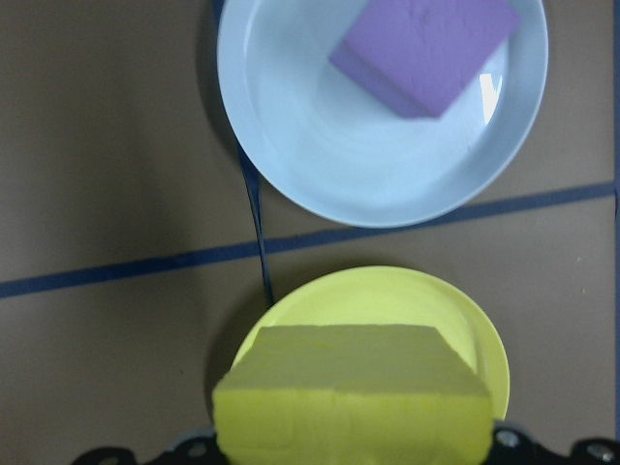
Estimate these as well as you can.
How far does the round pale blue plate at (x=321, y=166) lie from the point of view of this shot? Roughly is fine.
about 0.27m
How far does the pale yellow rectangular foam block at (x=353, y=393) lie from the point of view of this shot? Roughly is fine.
about 0.10m
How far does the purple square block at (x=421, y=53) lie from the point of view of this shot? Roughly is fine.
about 0.20m
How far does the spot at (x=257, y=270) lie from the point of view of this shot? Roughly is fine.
about 0.28m
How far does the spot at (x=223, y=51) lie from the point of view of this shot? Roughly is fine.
about 0.24m
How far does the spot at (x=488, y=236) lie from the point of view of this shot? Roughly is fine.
about 0.29m
